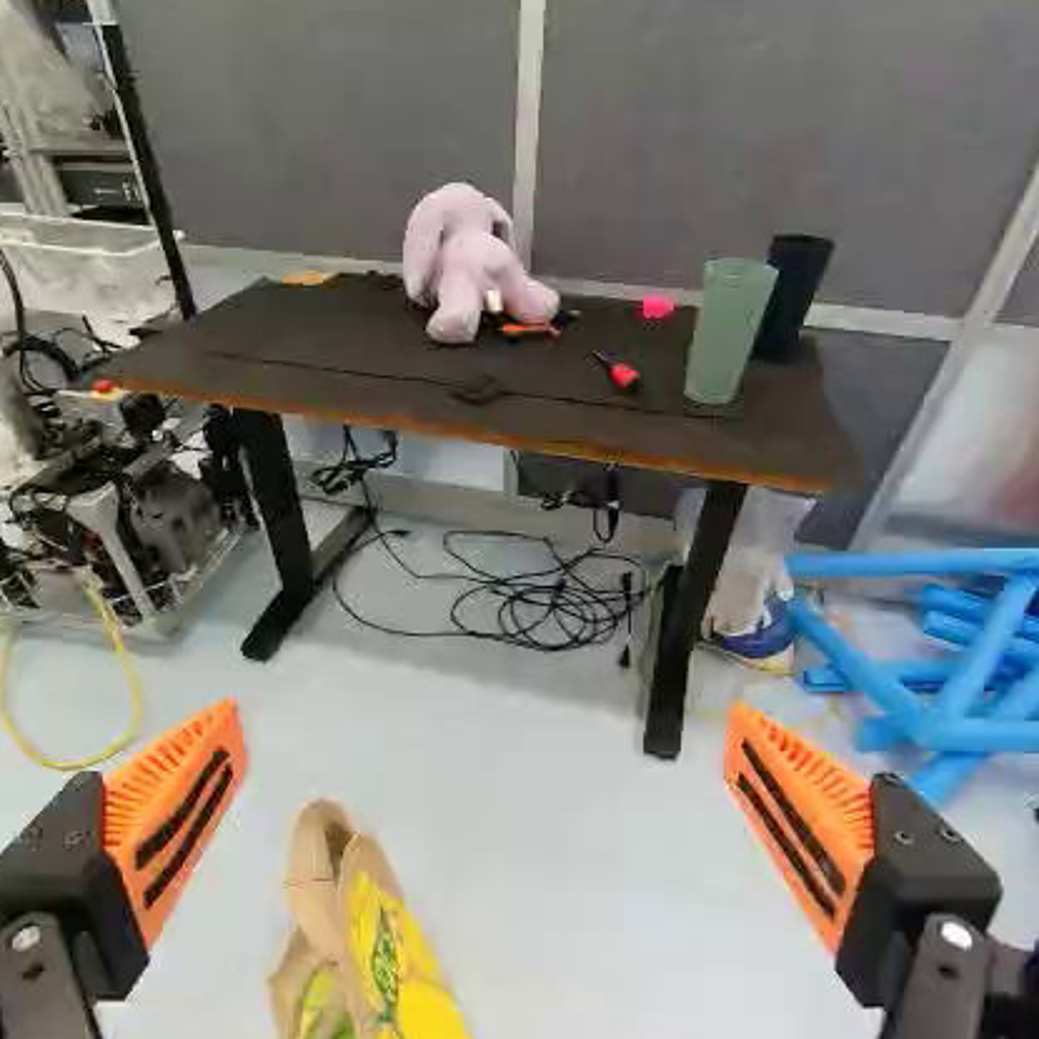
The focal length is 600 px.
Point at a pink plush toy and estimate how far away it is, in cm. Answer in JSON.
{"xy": [459, 264], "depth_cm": 100.6}
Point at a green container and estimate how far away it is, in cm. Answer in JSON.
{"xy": [739, 284], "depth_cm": 74.9}
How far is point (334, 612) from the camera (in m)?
1.442
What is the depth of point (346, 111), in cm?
114.3
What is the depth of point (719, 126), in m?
1.009
